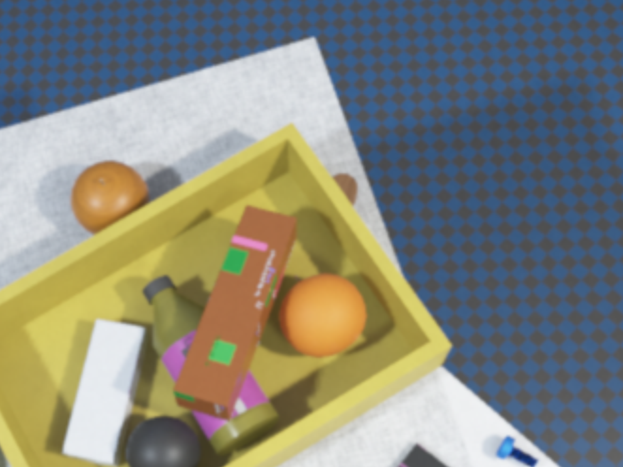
Depth to the ball at (162, 452), please. (Unit: mm)
823
Depth to the spot at (66, 336), please. (Unit: mm)
929
Depth to the spot at (40, 238), please. (Unit: mm)
971
Depth to the spot at (191, 285), please. (Unit: mm)
950
Depth to the spot at (79, 225), please. (Unit: mm)
977
Depth to the spot at (258, 14), please. (Unit: mm)
1913
Say the depth of the spot at (61, 339). (Unit: mm)
927
How far off is the spot at (567, 108) from whoever took this picture (mm)?
1839
